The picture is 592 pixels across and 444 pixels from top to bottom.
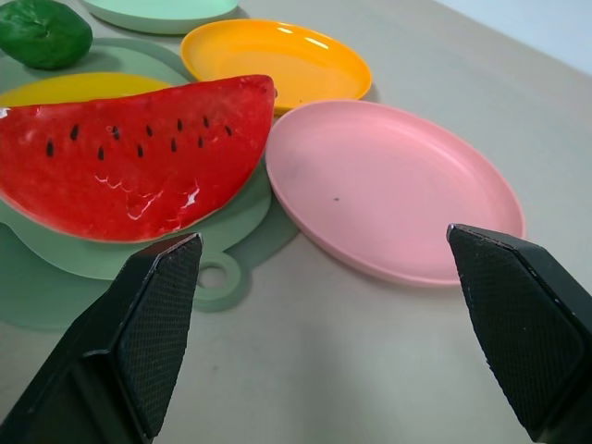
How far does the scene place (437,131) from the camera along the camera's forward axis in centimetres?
32.7

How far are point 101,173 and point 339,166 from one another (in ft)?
0.554

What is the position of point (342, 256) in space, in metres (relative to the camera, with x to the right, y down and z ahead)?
(0.030, 0.021, 0.215)

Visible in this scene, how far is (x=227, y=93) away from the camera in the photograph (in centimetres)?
20.5

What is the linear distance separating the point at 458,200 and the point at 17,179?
28.1 centimetres

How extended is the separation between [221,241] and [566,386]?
0.598 feet

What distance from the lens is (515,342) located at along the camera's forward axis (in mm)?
72

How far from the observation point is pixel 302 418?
16.2cm

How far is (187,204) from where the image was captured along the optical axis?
0.208 meters

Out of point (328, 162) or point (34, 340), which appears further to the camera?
point (328, 162)

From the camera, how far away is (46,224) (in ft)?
0.563

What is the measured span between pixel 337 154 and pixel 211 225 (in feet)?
0.400

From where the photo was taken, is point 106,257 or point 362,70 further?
point 362,70

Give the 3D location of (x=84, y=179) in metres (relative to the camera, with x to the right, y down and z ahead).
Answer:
(-0.100, -0.019, 0.175)

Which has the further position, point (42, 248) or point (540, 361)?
point (42, 248)

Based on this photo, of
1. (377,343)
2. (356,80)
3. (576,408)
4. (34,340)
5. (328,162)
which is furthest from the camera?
(356,80)

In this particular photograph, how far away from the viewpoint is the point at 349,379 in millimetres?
179

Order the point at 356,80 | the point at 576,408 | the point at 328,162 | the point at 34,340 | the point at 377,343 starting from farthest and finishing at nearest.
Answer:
the point at 356,80, the point at 328,162, the point at 377,343, the point at 34,340, the point at 576,408

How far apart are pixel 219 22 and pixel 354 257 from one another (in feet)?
1.105

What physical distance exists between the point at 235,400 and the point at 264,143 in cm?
14.2

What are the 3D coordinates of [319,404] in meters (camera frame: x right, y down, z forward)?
(0.013, 0.085, 0.168)

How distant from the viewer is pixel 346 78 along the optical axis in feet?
1.291

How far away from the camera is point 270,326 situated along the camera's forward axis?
0.627 ft
